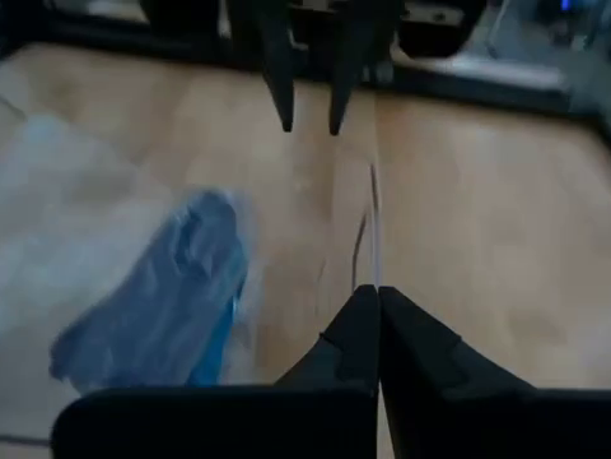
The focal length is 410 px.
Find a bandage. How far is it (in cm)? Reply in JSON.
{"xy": [162, 306], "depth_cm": 18.0}
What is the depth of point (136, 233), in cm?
30.2
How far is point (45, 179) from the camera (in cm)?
32.8
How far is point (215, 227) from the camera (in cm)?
20.5
